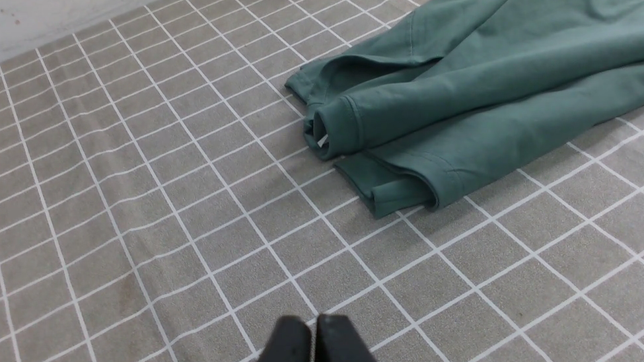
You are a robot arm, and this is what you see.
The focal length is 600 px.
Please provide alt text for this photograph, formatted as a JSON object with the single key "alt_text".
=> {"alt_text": "A dark green garment lying on a grey cloth with a white grid pattern, with the tip of a dark gripper at the bottom edge."}
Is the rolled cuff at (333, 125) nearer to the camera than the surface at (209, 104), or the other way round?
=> That would be the rolled cuff at (333, 125).
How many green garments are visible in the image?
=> There is one green garment visible.
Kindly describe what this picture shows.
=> The picture shows a dark green piece of clothing, seemingly a pair of trousers, laid upon a grey fabric surface marked with white grid lines, while part of a dark gripper appears at the bottom edge.
